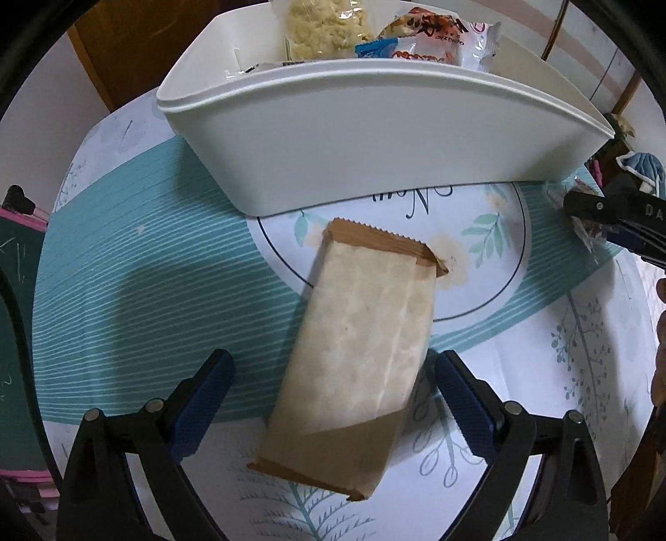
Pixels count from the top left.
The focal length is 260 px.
| depth of the white bin seen at (375, 137) | 10.0 centimeters |
| less depth (the tablecloth seen at (137, 291) vs the brown paper snack packet seen at (358, 358)) | the brown paper snack packet |
| point (158, 268) observed depth | 13.3 centimeters |
| closest between point (365, 381) and point (452, 225) | point (365, 381) |
| point (548, 314) distance to camera | 12.1 centimeters |
| depth at point (158, 188) | 15.5 centimeters |
